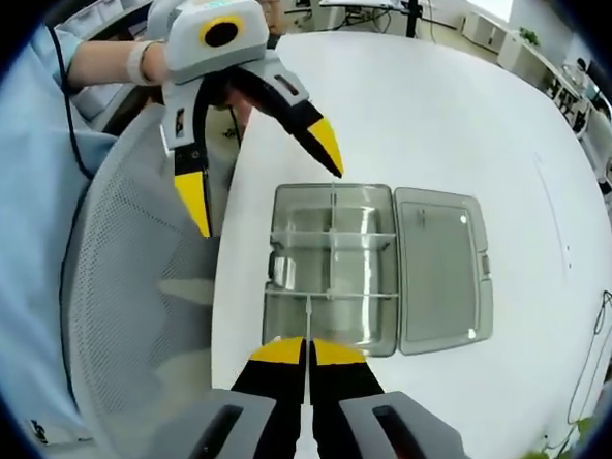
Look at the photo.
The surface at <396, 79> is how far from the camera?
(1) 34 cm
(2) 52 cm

1

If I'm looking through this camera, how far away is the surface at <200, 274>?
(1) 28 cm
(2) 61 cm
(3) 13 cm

1

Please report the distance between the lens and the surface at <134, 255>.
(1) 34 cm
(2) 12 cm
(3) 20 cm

3

